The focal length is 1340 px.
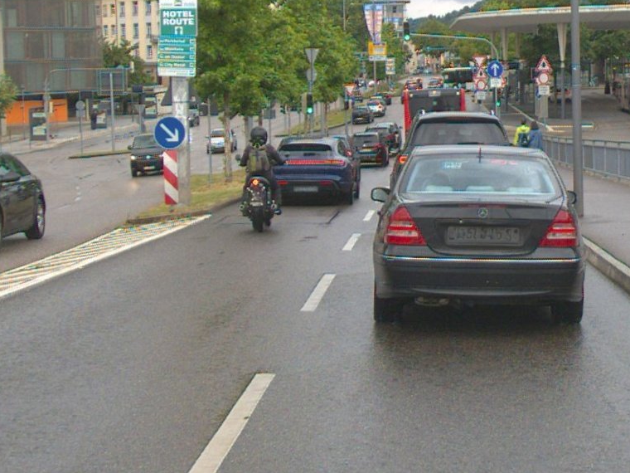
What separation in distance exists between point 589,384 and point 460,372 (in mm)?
907

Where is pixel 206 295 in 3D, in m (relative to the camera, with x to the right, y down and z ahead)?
(-1.00, 0.52, 12.86)

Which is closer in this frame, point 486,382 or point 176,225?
point 486,382

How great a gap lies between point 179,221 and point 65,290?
33.6 feet

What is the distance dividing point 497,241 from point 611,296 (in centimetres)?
285

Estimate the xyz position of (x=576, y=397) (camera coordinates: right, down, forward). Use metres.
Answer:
(1.51, 0.89, 7.71)

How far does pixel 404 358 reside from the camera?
9.25 meters

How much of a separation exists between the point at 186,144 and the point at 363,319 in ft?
48.8

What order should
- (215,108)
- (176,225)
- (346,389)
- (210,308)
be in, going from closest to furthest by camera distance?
(346,389) < (210,308) < (176,225) < (215,108)

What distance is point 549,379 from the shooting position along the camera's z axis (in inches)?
330

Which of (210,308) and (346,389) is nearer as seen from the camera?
(346,389)

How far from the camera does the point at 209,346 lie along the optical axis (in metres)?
9.81

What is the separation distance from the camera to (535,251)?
9788mm

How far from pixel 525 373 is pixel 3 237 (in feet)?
43.3

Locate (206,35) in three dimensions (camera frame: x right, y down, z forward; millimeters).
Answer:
(-2930, -5217, 36646)

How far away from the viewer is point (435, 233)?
32.2 ft

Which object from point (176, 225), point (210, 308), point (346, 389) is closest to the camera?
point (346, 389)

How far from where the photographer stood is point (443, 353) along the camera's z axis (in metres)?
9.49

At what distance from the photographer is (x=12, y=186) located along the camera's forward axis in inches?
845

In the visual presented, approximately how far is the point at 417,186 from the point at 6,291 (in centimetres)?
499

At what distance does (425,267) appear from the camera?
986cm

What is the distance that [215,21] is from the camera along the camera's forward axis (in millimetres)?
37030
